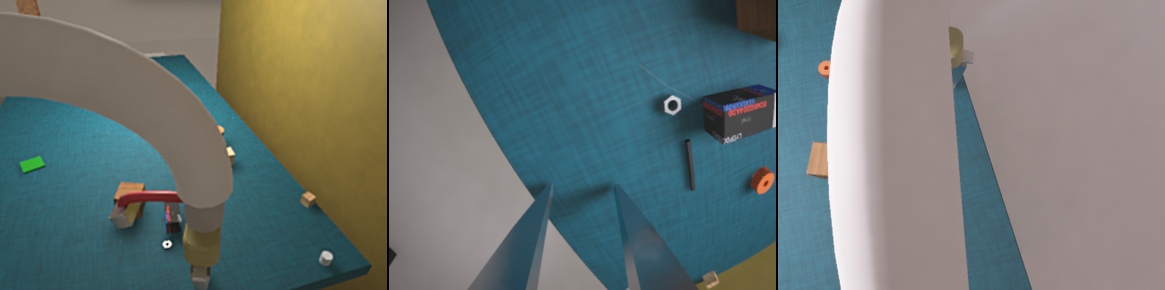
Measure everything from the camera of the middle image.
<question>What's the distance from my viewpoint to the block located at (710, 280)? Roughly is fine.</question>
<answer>24 cm</answer>
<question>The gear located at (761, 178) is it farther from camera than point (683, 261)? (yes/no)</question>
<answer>no</answer>
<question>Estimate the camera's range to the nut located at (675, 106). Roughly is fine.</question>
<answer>14 cm</answer>
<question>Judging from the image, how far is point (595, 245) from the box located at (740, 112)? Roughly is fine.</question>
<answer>19 cm</answer>
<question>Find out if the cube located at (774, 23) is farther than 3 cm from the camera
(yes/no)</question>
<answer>yes</answer>
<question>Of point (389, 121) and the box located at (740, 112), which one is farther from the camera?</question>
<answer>point (389, 121)</answer>
